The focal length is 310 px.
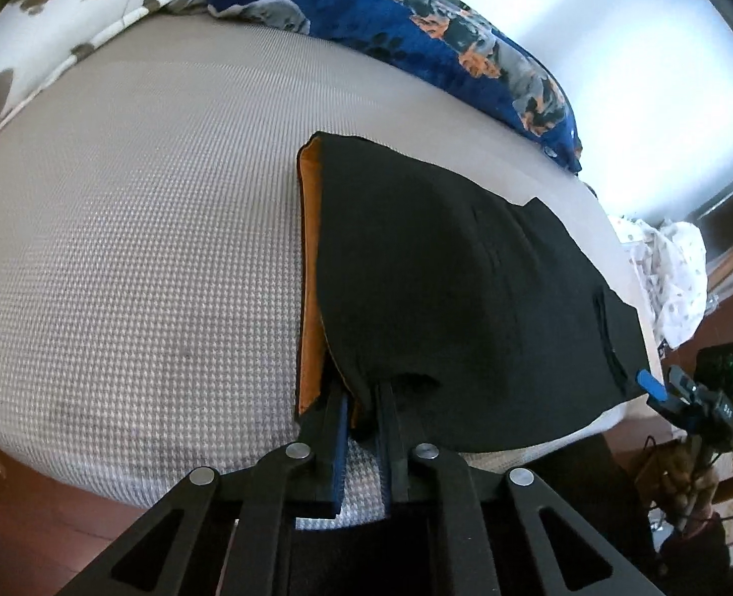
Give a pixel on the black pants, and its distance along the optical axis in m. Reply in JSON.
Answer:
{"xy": [457, 296], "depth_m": 0.163}

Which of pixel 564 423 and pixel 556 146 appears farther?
pixel 556 146

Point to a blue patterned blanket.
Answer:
(457, 34)

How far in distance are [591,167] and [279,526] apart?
1.131 meters

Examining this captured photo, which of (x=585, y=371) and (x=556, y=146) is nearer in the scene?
(x=585, y=371)

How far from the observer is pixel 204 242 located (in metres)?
0.136

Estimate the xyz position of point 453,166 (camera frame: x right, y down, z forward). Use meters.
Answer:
(0.087, -0.131, 0.284)

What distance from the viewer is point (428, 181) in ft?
0.607

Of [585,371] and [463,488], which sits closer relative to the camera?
[463,488]

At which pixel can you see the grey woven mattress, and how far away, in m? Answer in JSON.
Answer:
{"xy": [130, 250], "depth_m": 0.115}

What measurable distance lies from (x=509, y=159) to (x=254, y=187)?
39.1 centimetres

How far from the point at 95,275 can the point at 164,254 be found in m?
0.037

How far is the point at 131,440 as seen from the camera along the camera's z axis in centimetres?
8.5

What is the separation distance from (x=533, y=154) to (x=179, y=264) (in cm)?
61.8

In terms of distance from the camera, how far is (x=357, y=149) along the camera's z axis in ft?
0.553

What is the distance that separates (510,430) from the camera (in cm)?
15.5

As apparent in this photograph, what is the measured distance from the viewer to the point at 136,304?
10.8cm

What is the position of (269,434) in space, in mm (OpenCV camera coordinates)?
(-39, 55, 113)

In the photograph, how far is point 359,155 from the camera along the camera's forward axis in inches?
6.59

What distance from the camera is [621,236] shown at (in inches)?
34.46
